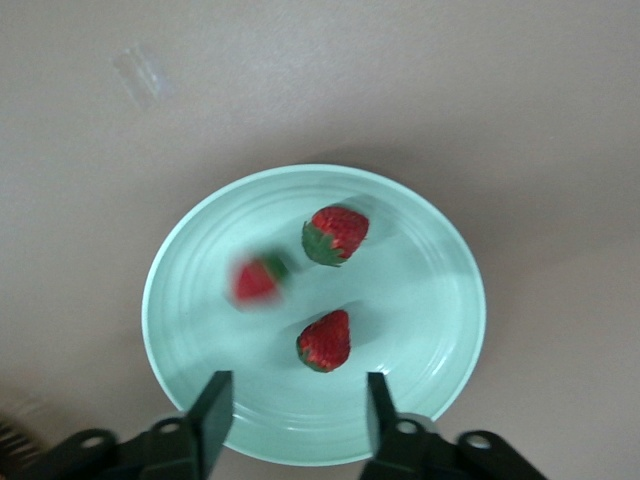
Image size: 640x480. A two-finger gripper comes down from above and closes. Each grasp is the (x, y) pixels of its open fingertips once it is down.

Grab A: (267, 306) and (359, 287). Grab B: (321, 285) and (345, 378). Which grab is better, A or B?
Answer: B

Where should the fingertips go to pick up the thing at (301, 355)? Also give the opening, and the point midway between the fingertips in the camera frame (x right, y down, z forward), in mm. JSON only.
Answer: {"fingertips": [[280, 346], [368, 326]], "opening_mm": 56, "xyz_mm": [1, 57, 239]}

